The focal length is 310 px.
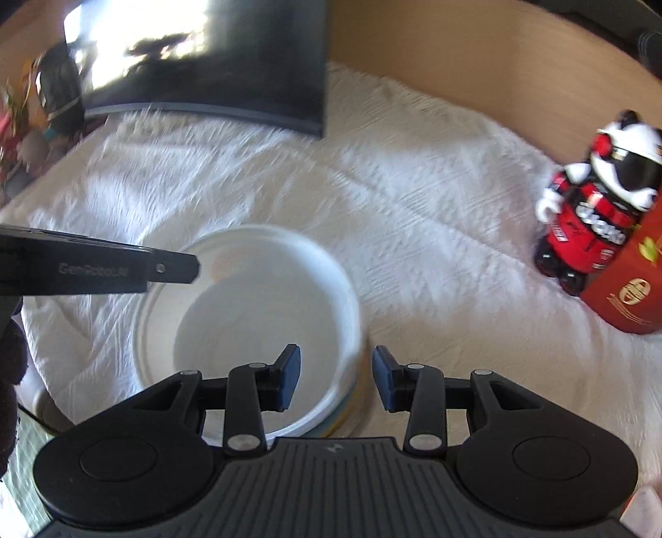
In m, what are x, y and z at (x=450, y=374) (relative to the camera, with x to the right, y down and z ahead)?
(0.103, 0.084, 0.254)

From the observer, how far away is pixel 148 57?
35.8 cm

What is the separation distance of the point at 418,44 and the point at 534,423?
1.498ft

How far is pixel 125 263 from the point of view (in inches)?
5.14

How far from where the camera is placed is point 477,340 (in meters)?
0.270

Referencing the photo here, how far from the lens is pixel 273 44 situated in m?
0.284

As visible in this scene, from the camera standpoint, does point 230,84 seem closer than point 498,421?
No

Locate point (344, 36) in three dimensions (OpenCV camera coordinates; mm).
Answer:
(16, -369, 361)

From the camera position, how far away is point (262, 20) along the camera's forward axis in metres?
0.263

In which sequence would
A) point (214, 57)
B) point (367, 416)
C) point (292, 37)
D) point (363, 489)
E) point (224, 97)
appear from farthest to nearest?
point (224, 97) > point (214, 57) > point (292, 37) > point (367, 416) > point (363, 489)

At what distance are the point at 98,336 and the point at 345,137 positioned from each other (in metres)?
0.380

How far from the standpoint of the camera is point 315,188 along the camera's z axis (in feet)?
1.134

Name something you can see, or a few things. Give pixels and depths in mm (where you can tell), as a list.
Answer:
- white textured cloth (414,232): 339 mm
- red box (633,290)
- dark curved monitor (207,62): 336 mm
- white plate (248,315)

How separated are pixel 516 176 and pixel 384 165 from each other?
0.580ft

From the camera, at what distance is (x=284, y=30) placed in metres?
0.266

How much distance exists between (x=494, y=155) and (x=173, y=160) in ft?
1.410

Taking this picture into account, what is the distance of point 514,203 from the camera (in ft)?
1.111

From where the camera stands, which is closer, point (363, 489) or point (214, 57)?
point (363, 489)
